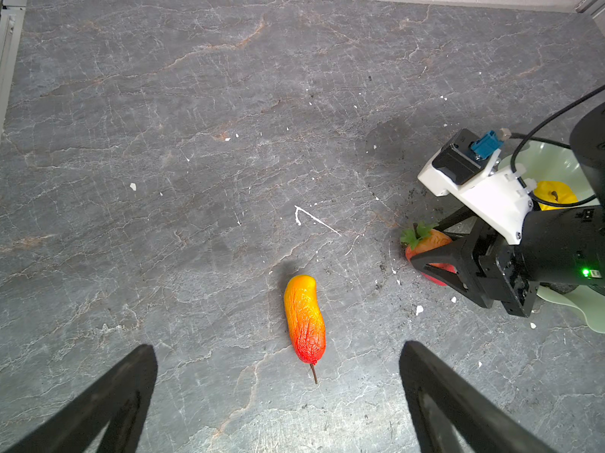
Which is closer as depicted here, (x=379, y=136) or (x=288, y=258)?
(x=288, y=258)

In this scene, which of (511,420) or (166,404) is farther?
(166,404)

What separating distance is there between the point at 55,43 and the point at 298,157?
1.187ft

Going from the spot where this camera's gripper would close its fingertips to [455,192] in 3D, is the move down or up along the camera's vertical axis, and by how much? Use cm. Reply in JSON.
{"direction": "up", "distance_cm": 7.6}

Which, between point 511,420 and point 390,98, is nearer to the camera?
point 511,420

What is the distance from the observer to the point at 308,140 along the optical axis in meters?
0.356

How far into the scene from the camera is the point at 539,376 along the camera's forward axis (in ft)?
1.126

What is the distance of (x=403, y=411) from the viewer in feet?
0.965

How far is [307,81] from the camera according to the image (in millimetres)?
384

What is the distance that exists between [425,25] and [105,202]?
1.936ft

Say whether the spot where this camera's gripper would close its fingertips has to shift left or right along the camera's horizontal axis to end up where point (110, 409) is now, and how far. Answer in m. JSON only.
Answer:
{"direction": "left", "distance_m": 0.045}

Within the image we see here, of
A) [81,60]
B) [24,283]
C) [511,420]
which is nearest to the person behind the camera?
[511,420]

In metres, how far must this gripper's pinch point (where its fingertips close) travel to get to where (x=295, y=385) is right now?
0.209

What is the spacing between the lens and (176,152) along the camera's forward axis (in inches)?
12.10

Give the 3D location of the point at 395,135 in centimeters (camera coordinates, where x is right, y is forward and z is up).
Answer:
(13.8, 39.3, 12.8)

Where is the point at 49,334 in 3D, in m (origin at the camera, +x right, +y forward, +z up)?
(-0.252, 0.231, -0.101)

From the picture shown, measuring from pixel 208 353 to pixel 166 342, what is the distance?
0.146ft

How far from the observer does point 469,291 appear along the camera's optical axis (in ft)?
0.881

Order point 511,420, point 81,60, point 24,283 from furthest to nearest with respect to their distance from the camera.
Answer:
point 81,60, point 24,283, point 511,420

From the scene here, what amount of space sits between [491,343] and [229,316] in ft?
1.054

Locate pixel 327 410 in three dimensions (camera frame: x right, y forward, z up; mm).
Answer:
(25, 276, -182)

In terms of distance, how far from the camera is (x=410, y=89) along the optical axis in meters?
0.426

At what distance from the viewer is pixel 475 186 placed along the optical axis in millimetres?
235

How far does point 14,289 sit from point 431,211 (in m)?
0.496

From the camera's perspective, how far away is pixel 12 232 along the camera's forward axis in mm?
243

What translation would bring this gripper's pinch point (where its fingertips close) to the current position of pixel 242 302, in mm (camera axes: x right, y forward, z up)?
(-59, 186, -31)

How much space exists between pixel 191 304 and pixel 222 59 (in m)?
0.325
